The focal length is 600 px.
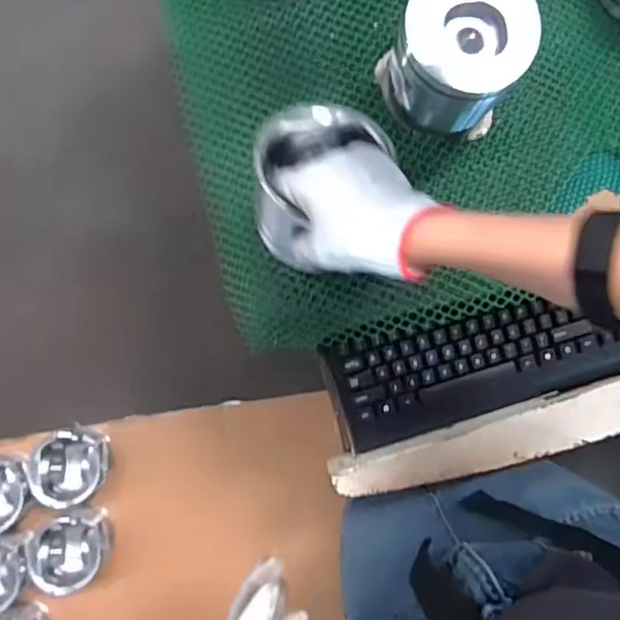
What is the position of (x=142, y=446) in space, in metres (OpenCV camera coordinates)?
(-0.303, 0.246, 1.138)

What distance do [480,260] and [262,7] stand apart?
0.390 meters

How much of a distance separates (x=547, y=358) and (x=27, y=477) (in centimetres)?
83.3

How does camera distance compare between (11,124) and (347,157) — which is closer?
(347,157)

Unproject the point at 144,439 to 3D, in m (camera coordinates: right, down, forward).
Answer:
(-0.298, 0.232, 1.133)

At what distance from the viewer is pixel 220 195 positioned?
593 mm

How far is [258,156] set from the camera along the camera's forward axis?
47.1 cm

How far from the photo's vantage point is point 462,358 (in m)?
0.670

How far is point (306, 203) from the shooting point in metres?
0.430

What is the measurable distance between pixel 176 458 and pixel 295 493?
0.230 m

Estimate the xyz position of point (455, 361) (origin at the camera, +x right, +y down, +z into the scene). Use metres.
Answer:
(0.164, 0.055, 0.670)

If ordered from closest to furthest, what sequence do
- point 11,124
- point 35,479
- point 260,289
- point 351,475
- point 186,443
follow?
point 260,289 < point 351,475 < point 35,479 < point 186,443 < point 11,124

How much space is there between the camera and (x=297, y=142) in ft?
1.624

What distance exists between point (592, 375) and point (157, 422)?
0.751 m

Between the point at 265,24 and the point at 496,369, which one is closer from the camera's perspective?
the point at 265,24

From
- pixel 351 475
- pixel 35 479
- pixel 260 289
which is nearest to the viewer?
pixel 260 289

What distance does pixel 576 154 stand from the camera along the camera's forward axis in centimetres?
59.0

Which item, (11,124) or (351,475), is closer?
(351,475)

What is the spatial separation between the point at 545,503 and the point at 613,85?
44.5 cm

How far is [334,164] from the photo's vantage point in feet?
1.419

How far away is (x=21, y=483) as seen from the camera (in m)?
1.022

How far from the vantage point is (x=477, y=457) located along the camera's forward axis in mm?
674

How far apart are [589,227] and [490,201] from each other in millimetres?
253
